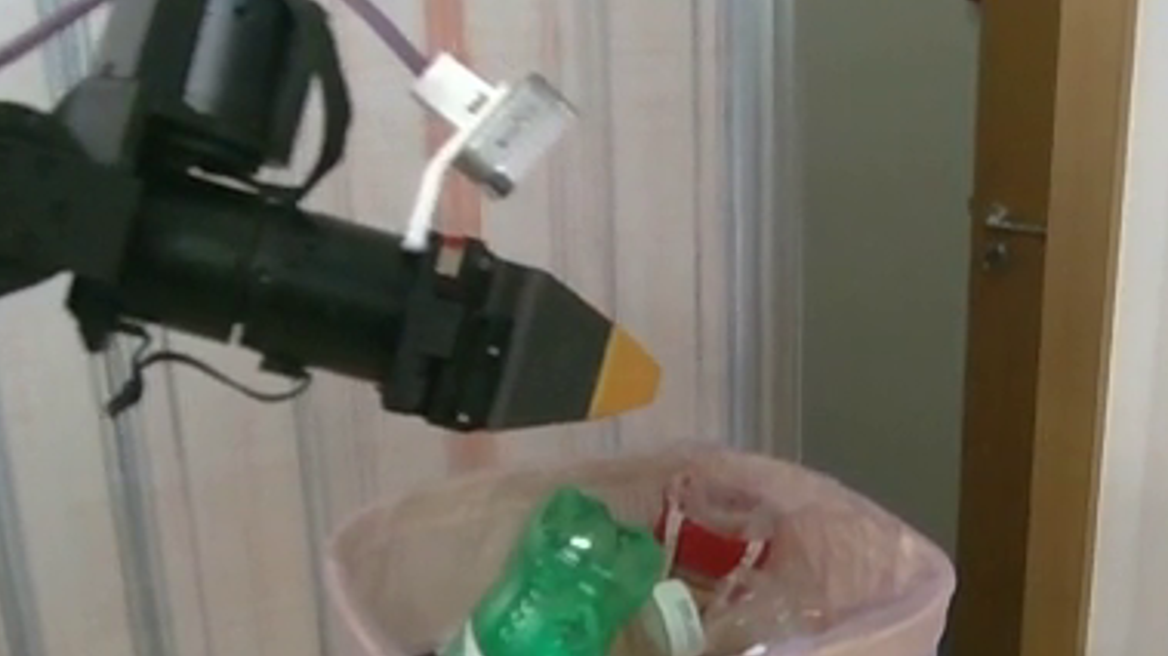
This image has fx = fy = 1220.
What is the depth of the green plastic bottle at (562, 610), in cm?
53.5
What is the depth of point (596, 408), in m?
0.438
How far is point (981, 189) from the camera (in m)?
2.138
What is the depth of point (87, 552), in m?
0.715
